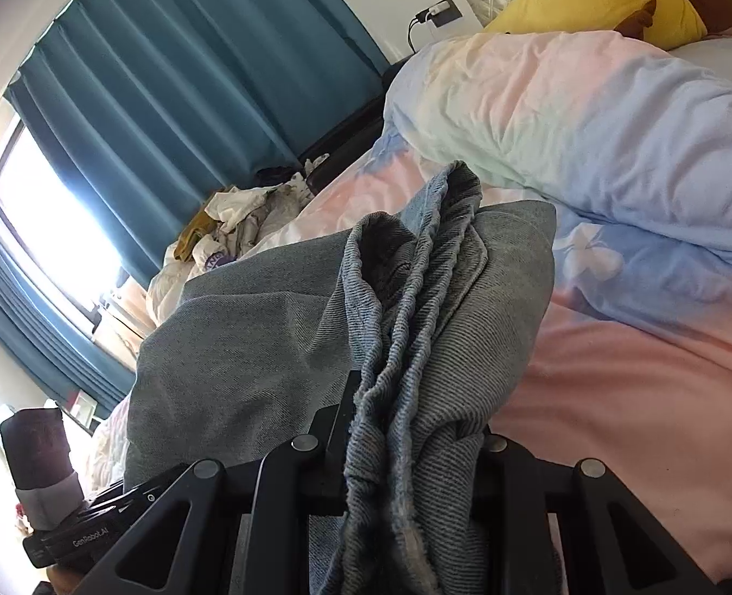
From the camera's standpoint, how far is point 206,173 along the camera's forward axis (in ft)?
4.779

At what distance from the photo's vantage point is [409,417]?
0.242 feet

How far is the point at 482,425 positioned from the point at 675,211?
0.205 metres

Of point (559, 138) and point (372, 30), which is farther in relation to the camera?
point (372, 30)

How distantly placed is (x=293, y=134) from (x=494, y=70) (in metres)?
1.394

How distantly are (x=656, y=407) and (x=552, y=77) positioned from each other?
0.306m

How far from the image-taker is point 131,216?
1393mm

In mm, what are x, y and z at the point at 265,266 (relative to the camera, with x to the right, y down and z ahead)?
(-63, -19, 199)

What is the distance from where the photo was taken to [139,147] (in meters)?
1.265

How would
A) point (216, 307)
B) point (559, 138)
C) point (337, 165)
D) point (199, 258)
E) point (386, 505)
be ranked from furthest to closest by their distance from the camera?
1. point (199, 258)
2. point (337, 165)
3. point (559, 138)
4. point (216, 307)
5. point (386, 505)

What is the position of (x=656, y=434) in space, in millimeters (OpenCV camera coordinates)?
(153, 75, 115)

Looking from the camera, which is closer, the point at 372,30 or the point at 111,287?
the point at 372,30

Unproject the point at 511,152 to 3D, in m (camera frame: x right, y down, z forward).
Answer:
(0.155, -0.159, 0.312)

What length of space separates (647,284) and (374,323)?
0.195m

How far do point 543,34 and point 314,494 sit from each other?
443 millimetres

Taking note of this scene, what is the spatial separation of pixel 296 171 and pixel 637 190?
149.3 cm

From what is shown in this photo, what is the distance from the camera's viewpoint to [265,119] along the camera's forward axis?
1.391 meters

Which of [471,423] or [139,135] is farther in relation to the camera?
[139,135]

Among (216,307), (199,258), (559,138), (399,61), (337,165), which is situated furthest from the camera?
(399,61)

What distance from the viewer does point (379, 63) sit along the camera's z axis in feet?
4.739

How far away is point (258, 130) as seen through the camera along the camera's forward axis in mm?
1437

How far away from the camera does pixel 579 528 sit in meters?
0.047

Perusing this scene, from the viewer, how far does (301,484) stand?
68 mm
